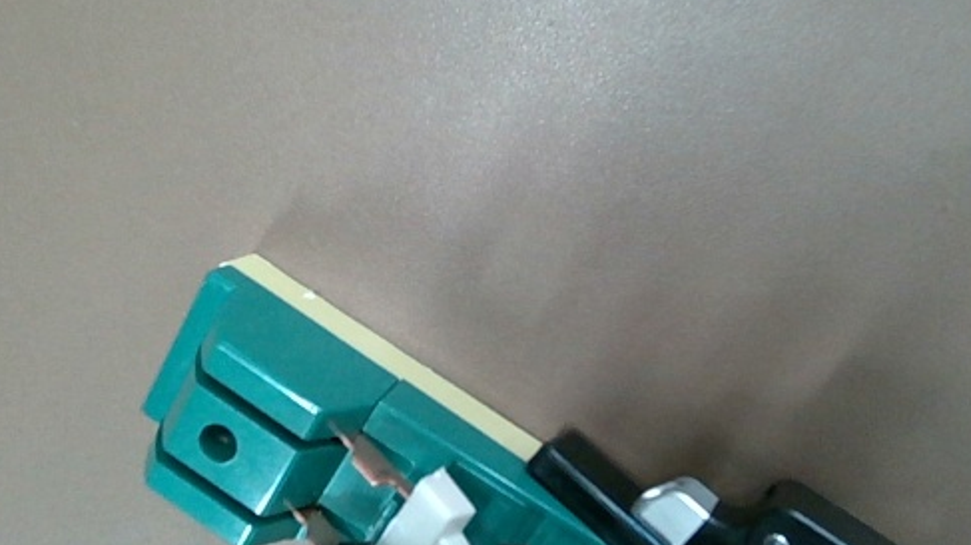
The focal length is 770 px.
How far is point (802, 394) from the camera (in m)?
0.182
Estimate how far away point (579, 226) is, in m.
0.185
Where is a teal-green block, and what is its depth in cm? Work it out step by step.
Position in the image: (264, 350)
Endpoints: (218, 318), (364, 419)
Size in pixels = sqrt((364 - 218)^2 + (419 - 318)^2) = 178 px
Real size: about 3.8 cm
Distance from the camera = focal length * real size / size in pixels = 770 * 3.8 / 178 = 16.4 cm
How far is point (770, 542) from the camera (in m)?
0.153
